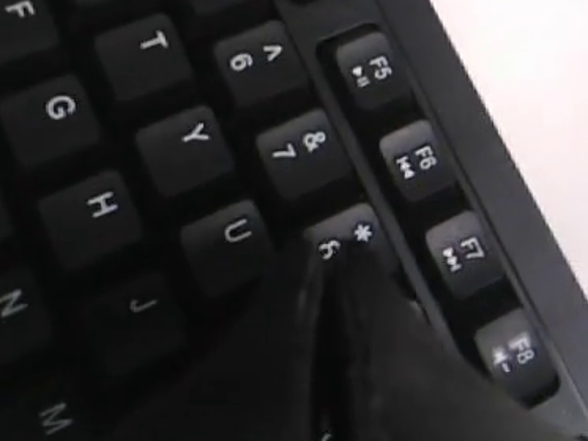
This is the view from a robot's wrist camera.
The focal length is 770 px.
Relative to the jaws, the side-to-side position of the keyboard near 134,51 is 3.3 centimetres left.
Ignoring sideways offset, the keyboard near 134,51 is ahead of the fingertips along the gripper's axis by 3.5 centimetres.
In the gripper's frame, the keyboard near 134,51 sits relative to its pointing line, up or down, at 3.7 centimetres up.
